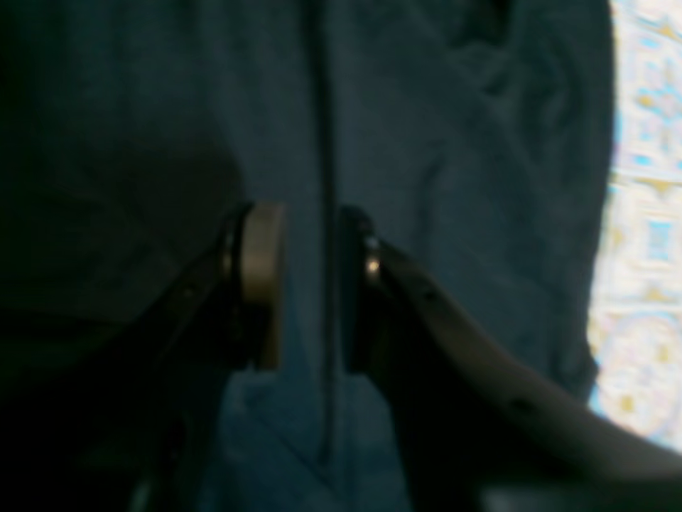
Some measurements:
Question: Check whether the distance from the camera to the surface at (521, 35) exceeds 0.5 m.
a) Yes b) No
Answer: b) No

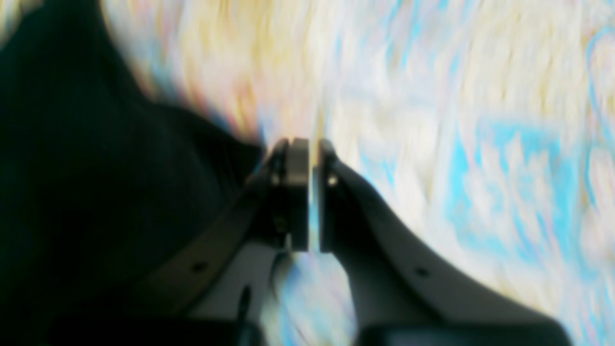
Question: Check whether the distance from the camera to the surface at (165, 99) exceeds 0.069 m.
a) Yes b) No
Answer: a) Yes

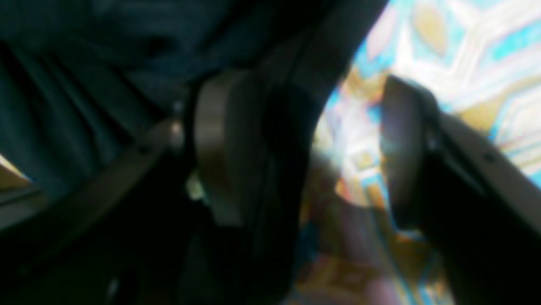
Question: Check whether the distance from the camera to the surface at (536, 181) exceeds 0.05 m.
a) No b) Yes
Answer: b) Yes

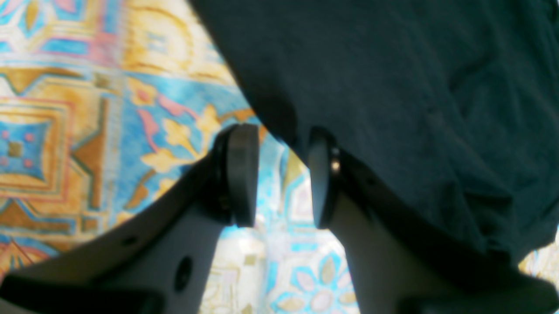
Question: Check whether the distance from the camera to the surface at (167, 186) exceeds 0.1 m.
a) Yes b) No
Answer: a) Yes

